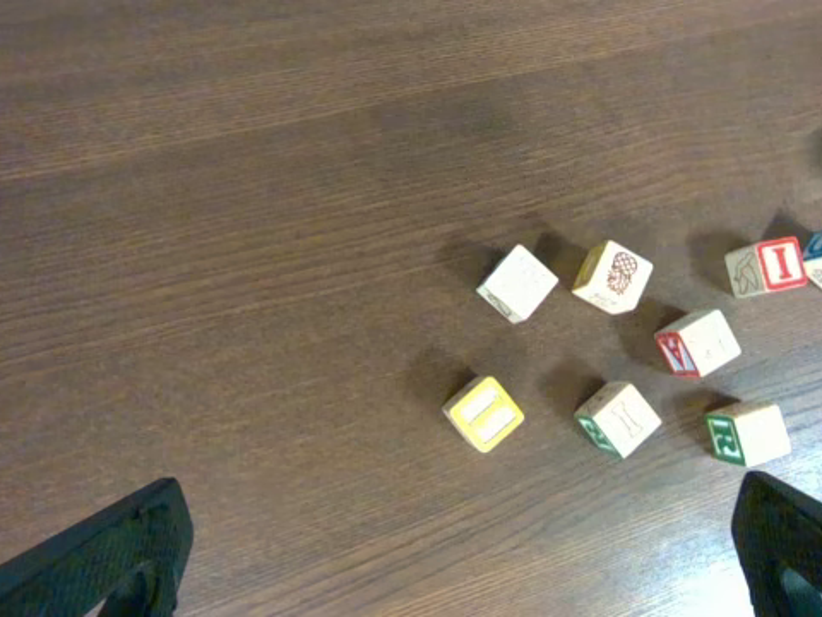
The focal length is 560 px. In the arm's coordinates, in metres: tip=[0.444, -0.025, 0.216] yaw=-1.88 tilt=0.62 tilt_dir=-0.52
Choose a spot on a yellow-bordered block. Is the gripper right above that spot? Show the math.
Yellow-bordered block: pixel (485, 413)
Spot straight below the gripper: (404, 428)
Offset right in the picture ~ 0.041 m
Offset up in the picture ~ 0.010 m
Picture right, in the arm's axes = (cos(yaw), sin(yaw)) = (cos(-1.88), sin(-1.88)) = (-0.304, -0.953)
Picture up, in the arm's axes = (-sin(yaw), cos(yaw)) = (0.953, -0.304)
Move = offset right * picture right + offset up * picture up = 0.041 * (-0.304, -0.953) + 0.010 * (0.953, -0.304) = (-0.003, -0.042) m
Goal = tip + move = (0.444, -0.025) + (-0.003, -0.042) = (0.441, -0.067) m
Length of the move = sqrt((-0.003)**2 + (-0.042)**2) = 0.042 m
Lined up (within 0.02 m)? 0.042 >= 0.02, so no
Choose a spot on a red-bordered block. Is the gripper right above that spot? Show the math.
Red-bordered block: pixel (778, 251)
Spot straight below the gripper: (404, 428)
Offset right in the picture ~ 0.220 m
Offset up in the picture ~ 0.107 m
Picture right, in the arm's axes = (cos(yaw), sin(yaw)) = (cos(-1.88), sin(-1.88)) = (-0.304, -0.953)
Picture up, in the arm's axes = (-sin(yaw), cos(yaw)) = (0.953, -0.304)
Move = offset right * picture right + offset up * picture up = 0.220 * (-0.304, -0.953) + 0.107 * (0.953, -0.304) = (0.035, -0.242) m
Goal = tip + move = (0.444, -0.025) + (0.035, -0.242) = (0.479, -0.267) m
Length of the move = sqrt(0.035**2 + (-0.242)**2) = 0.245 m
Lined up (within 0.02 m)? 0.245 >= 0.02, so no
